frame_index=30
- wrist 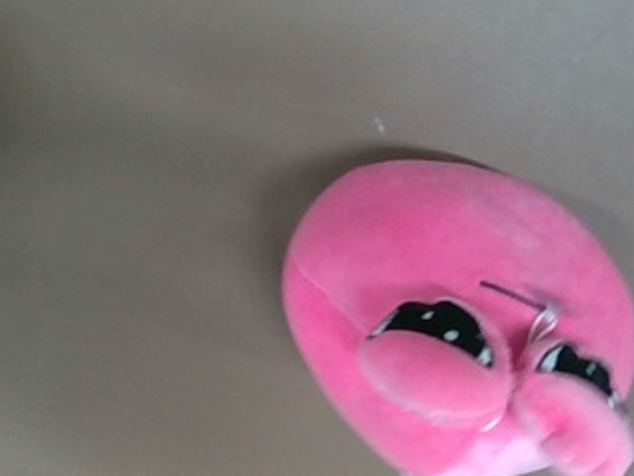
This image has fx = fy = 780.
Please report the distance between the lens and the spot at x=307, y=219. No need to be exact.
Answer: 397 mm
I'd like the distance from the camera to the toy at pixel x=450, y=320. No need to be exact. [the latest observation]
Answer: 305 mm
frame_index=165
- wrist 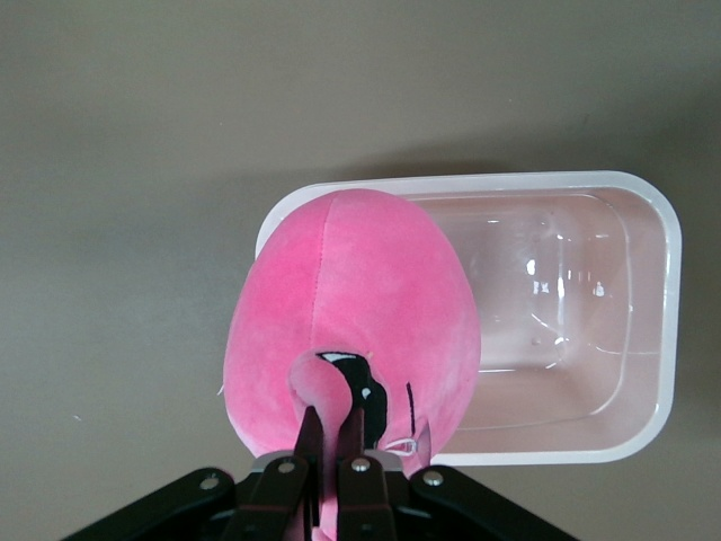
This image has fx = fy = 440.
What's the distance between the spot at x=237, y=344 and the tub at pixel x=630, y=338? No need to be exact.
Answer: 358 mm
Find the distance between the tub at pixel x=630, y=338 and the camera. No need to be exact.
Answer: 399 mm
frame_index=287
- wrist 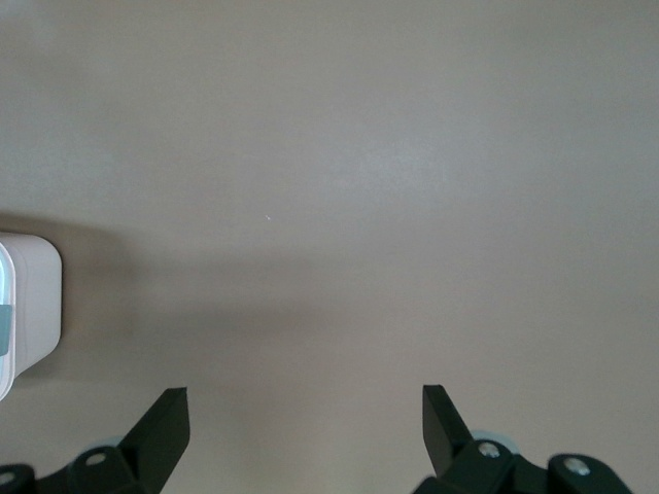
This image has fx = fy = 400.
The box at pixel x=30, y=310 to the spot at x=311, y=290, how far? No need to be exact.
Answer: 388 mm
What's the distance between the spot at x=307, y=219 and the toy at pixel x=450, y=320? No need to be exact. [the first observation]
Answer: 116 mm
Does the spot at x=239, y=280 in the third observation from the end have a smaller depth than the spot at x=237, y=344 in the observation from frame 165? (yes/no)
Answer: no
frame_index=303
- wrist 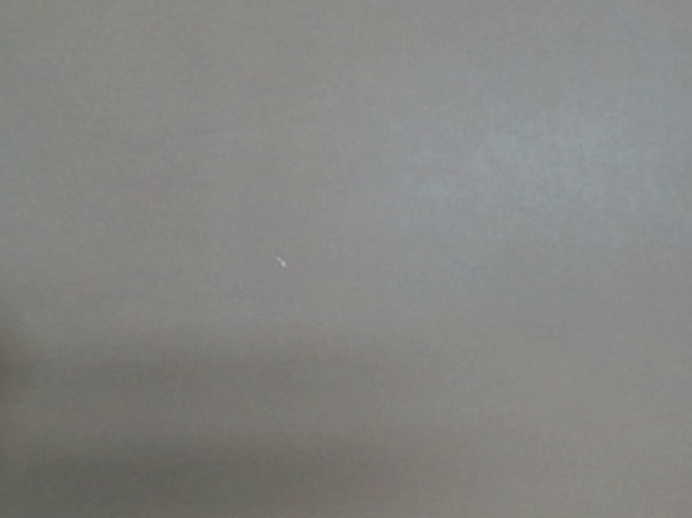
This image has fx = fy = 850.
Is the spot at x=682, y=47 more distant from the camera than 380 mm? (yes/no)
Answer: yes
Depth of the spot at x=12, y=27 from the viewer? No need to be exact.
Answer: 649 mm
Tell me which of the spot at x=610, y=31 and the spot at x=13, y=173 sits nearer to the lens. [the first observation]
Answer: the spot at x=610, y=31
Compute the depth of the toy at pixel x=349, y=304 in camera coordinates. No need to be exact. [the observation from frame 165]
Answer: 212 mm
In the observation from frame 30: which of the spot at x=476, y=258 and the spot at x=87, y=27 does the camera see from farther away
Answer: the spot at x=87, y=27
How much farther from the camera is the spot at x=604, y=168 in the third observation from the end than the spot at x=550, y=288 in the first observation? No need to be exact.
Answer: 117 mm
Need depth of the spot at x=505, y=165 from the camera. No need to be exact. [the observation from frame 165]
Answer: 466 mm
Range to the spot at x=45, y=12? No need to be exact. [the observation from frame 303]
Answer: 646 mm
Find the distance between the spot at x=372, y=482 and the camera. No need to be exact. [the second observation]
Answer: 109 mm
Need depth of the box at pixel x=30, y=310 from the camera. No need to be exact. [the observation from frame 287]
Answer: 533 mm
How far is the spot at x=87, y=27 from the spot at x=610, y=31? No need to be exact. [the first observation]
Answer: 295 mm
